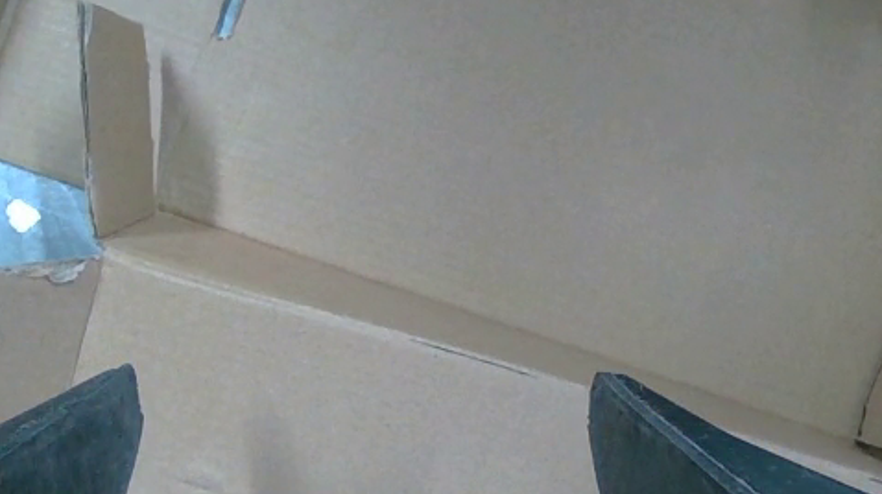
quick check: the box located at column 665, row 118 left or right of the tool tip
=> right
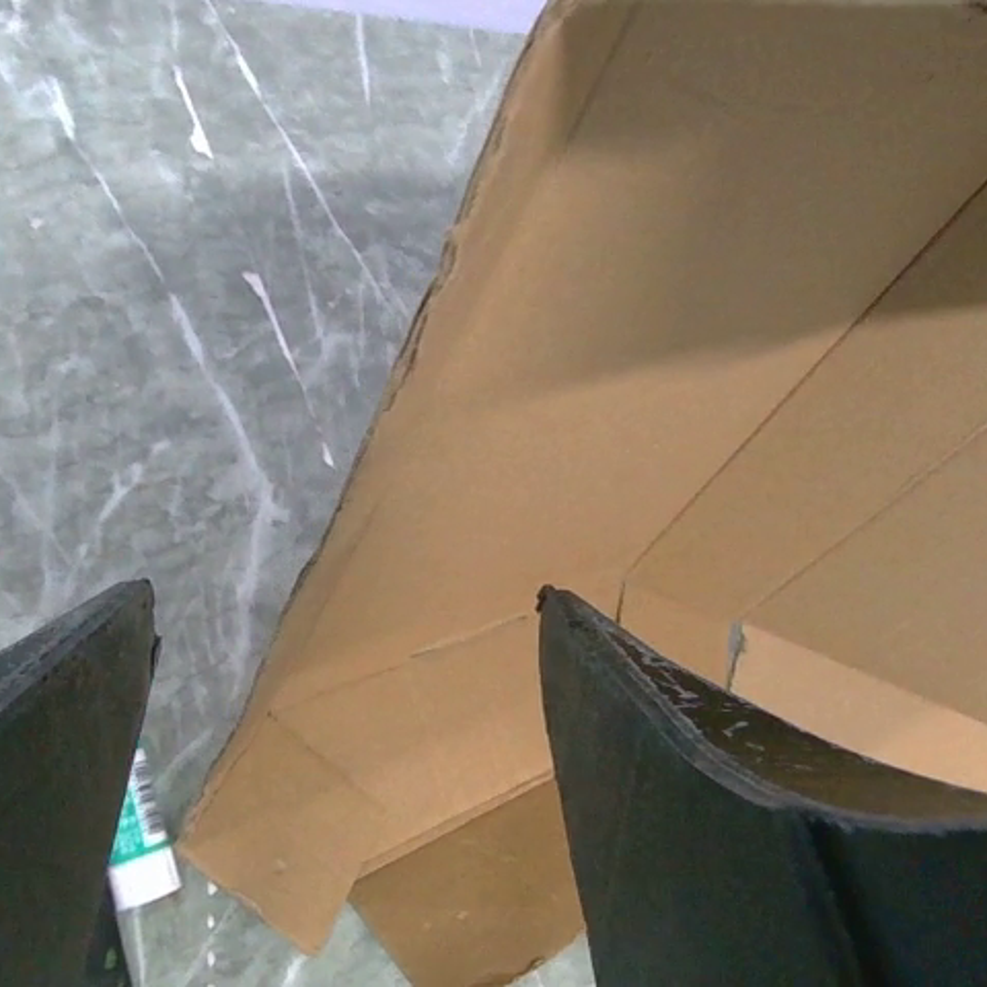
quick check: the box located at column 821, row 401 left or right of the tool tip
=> right
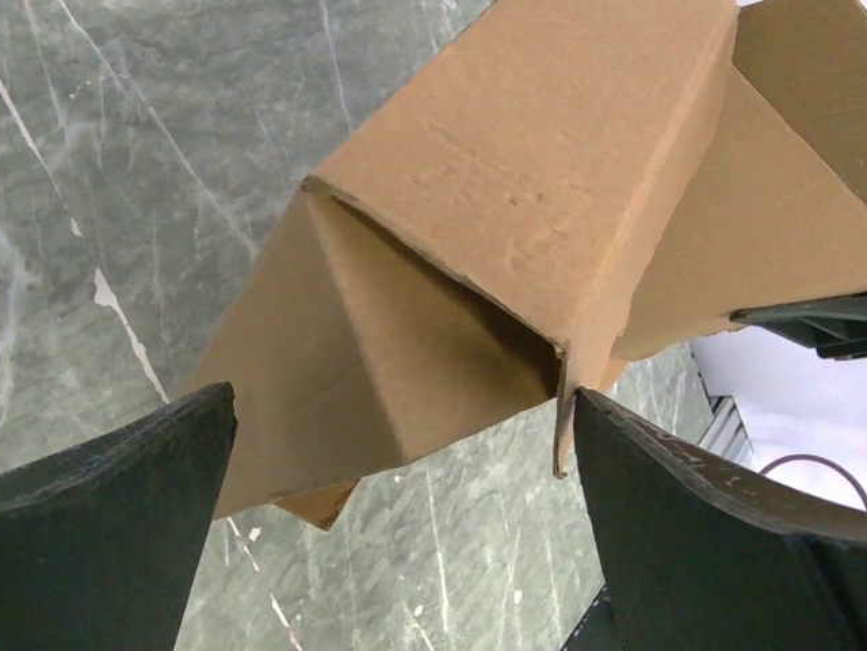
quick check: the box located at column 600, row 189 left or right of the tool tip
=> right
